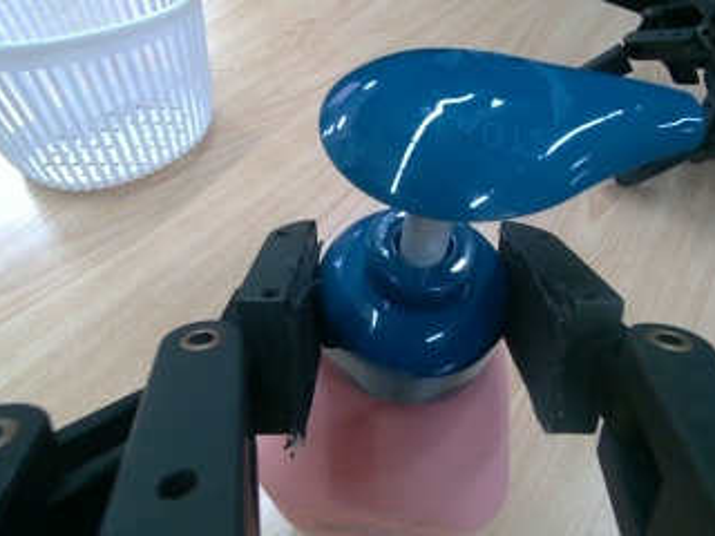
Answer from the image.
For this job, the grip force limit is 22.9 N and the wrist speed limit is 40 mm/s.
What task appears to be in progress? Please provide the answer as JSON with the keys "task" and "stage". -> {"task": "grasping a pump dispenser bottle", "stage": "gripper jaws positioned on both sides of the pump collar"}
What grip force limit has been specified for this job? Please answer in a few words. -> 22.9 N
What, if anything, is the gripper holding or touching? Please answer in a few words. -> The blue collar of a pump bottle
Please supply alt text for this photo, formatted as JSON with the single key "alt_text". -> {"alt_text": "Black gripper jaws on either side of the blue pump top of a pink bottle on a wood-grain table, with a white slotted basket nearby."}
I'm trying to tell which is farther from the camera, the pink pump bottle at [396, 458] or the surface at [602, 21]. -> The surface at [602, 21]
